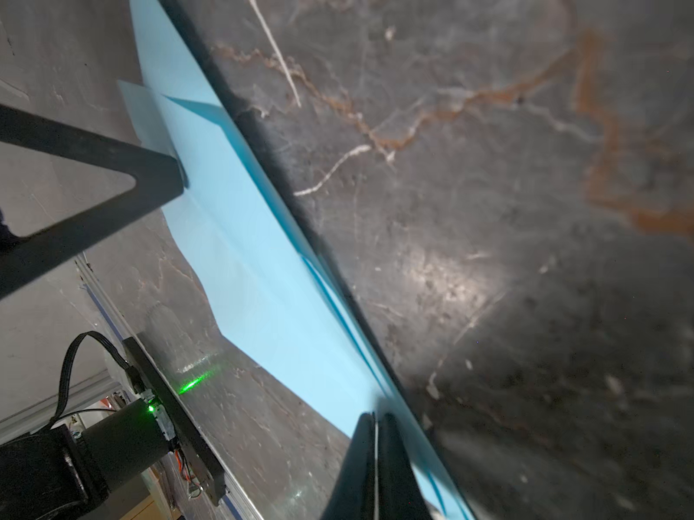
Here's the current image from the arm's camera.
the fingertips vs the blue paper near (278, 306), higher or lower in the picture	lower
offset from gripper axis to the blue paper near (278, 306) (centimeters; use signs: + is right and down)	(-4, -2)
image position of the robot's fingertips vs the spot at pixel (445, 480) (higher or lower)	higher
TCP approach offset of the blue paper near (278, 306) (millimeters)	32
